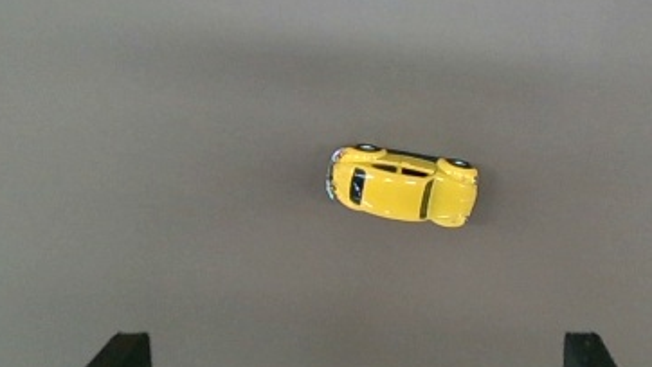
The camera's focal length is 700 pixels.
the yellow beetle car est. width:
4.7 centimetres
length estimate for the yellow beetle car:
10.8 centimetres
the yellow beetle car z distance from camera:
48.7 centimetres
